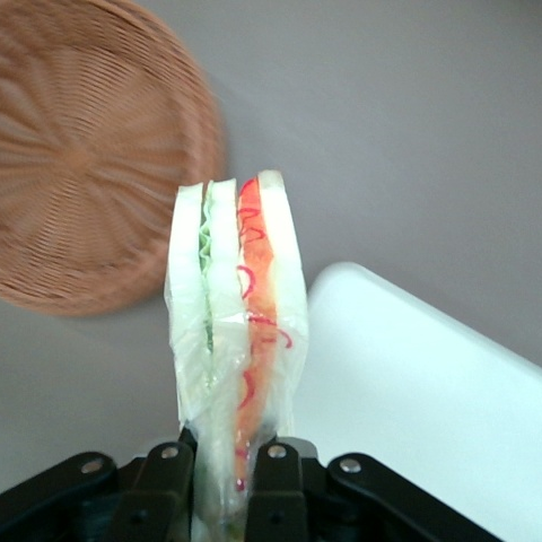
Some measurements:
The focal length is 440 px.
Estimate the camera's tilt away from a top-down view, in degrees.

5

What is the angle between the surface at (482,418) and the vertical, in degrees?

89

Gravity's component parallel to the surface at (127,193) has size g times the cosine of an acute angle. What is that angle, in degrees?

88

